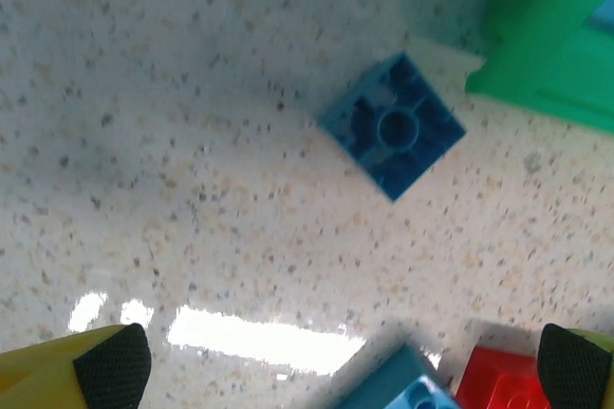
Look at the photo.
**Question:** Follow the gripper's pointing line: does it get within 0.05 m of the upturned blue lego seen at (391,127)? Return a boolean.
**Answer:** true

**Question:** how should u move the fingers to reach the green tray seen at (550,71) (side, height, depth)
**Answer:** right by 0.054 m, up by 0.053 m and forward by 0.046 m

**Question:** Give me the depth of the upturned blue lego seen at (391,127).
**Answer:** approx. 0.127 m

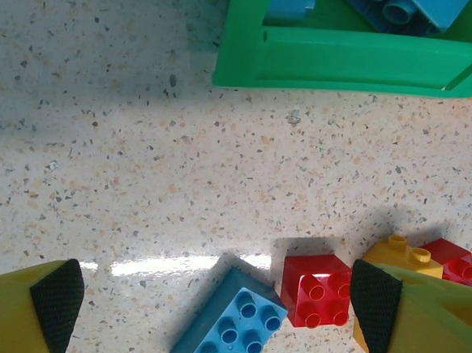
**Question:** Follow the gripper's pointing line: does it get within 0.03 m of the blue brick seen at (233,325)? Return a boolean.
**Answer:** false

**Question:** how should u move the fingers to reach the red brick seen at (317,288) (side, height, depth)
**Answer:** right by 0.052 m, down by 0.059 m and forward by 0.048 m

**Question:** Give me the depth of the yellow-orange brick seen at (395,252).
**Answer:** approx. 0.175 m

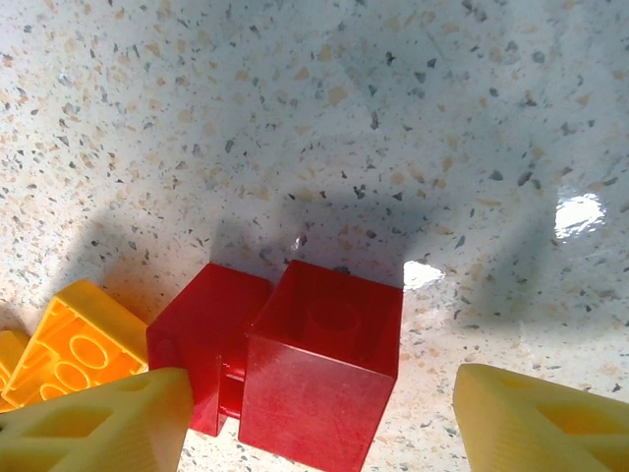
**Question:** how should u move the fingers to reach the red brick seen at (318,374) (side, height, depth)
**Answer:** left by 0.001 m, up by 0.011 m and back by 0.008 m

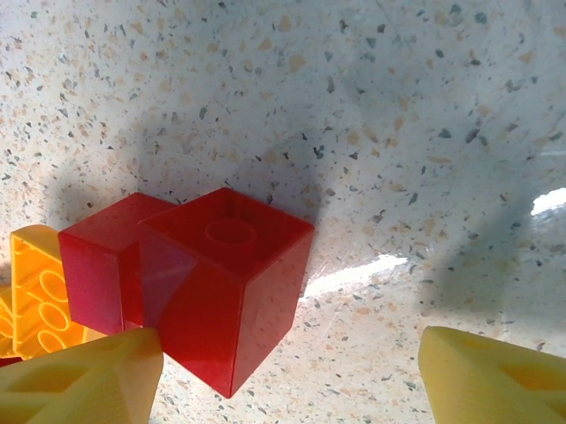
**Question:** how should u move the fingers to reach the upside-down red brick seen at (230,283) (side, height, depth)
**Answer:** left by 0.013 m, up by 0.027 m and back by 0.009 m

